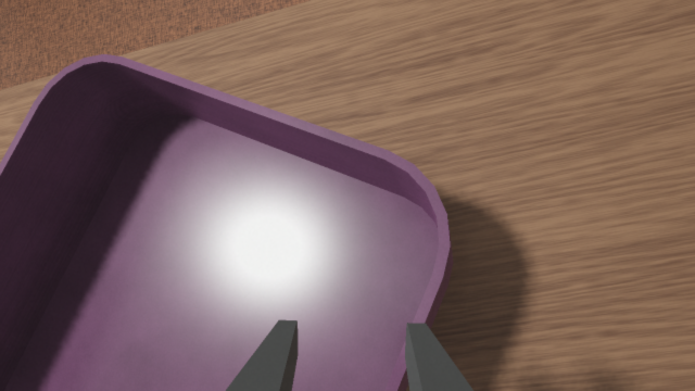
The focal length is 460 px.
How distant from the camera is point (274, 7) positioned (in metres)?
1.242

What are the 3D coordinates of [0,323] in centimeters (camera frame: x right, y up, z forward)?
(-21.3, -7.9, 28.2)

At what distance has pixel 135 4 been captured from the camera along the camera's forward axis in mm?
1363

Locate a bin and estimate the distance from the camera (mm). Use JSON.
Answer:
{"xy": [204, 240], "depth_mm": 293}

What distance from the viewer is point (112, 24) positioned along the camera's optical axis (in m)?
1.366

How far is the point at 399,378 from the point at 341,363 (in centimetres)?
8.4

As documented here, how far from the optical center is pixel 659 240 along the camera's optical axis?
0.236 meters

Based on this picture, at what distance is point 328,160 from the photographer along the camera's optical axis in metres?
0.258

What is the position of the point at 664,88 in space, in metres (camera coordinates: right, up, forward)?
(0.174, 0.059, 0.252)

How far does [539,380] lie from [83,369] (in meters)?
0.273

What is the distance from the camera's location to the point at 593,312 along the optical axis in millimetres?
235

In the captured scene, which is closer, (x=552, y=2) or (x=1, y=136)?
(x=552, y=2)

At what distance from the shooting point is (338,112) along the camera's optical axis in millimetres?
296

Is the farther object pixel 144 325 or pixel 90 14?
pixel 90 14

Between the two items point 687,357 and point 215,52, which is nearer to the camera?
point 687,357

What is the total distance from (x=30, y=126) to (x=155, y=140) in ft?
0.254

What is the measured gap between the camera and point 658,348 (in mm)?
225

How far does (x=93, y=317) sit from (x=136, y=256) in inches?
1.86
